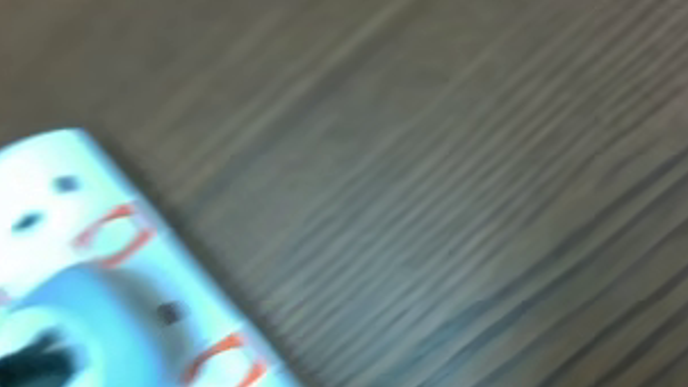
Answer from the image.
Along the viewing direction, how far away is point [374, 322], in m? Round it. Its depth is about 0.23 meters.
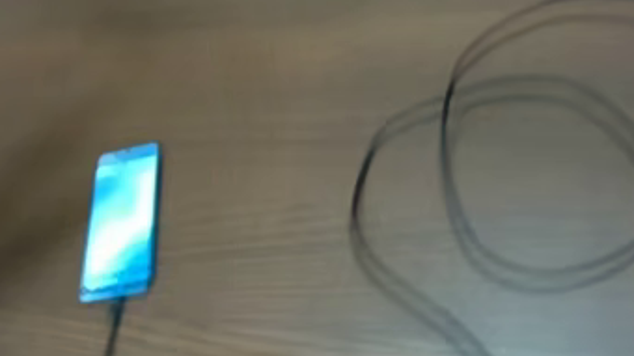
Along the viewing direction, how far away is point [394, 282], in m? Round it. Its depth is about 0.52 meters.
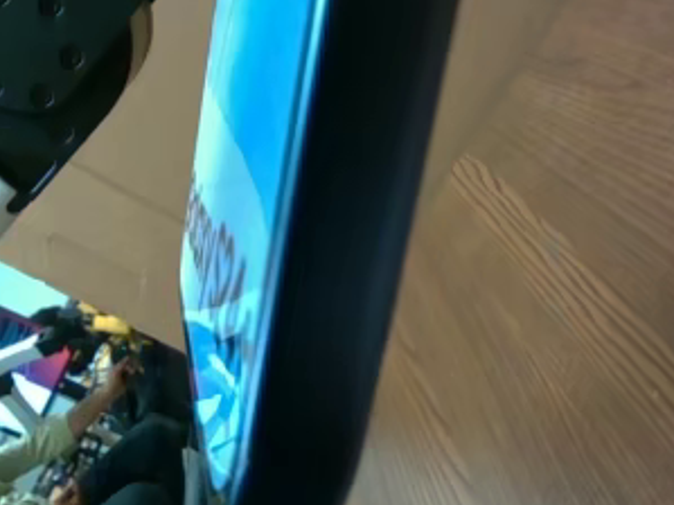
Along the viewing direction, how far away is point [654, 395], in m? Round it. Its depth is about 0.43 meters.
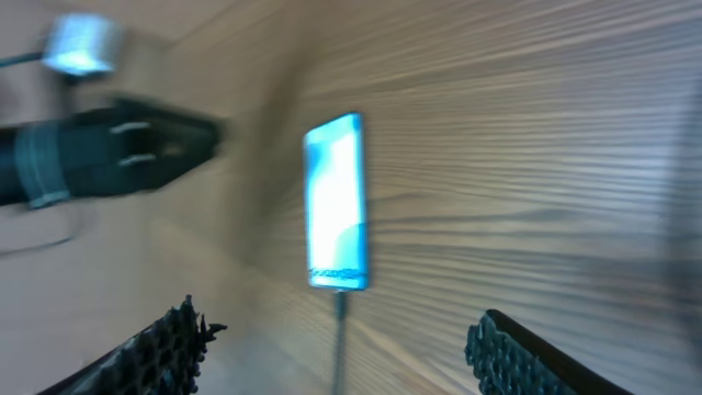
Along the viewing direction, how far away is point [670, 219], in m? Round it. Its depth is about 0.17 meters.
